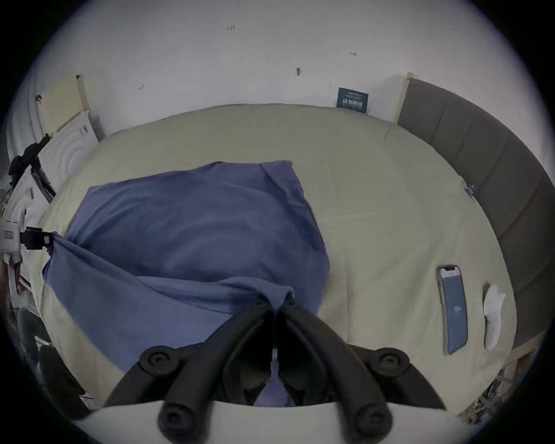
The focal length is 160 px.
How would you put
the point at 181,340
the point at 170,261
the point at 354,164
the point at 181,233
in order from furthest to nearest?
the point at 354,164 → the point at 181,233 → the point at 170,261 → the point at 181,340

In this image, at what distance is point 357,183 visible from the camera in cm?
27.7

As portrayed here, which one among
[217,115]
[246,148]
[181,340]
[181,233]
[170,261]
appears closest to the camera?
[181,340]

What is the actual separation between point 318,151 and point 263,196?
0.208 m

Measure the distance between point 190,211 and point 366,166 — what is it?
35.5 centimetres

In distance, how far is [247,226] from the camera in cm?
20.4

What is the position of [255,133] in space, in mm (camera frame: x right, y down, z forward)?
(-61, -244, 409)

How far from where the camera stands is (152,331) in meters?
0.126

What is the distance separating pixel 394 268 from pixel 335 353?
0.619ft

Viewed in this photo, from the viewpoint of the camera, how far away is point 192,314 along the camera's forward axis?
144 millimetres

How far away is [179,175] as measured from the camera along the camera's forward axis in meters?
0.269

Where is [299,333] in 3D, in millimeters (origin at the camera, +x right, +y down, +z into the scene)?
(10, 52, 65)

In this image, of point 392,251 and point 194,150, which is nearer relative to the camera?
point 392,251

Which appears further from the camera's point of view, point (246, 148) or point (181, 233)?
point (246, 148)

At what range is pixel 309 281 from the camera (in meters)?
0.166

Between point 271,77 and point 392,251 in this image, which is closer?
point 392,251

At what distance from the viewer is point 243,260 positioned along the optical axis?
0.180 m

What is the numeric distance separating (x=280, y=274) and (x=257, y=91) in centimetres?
91.9

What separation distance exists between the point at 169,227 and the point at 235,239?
0.347 ft

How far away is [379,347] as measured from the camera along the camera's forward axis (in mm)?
123

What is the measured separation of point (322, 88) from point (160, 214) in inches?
36.28

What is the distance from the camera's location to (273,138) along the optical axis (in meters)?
0.386

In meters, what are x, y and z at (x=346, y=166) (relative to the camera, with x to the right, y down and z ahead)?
(0.143, -0.116, 0.310)
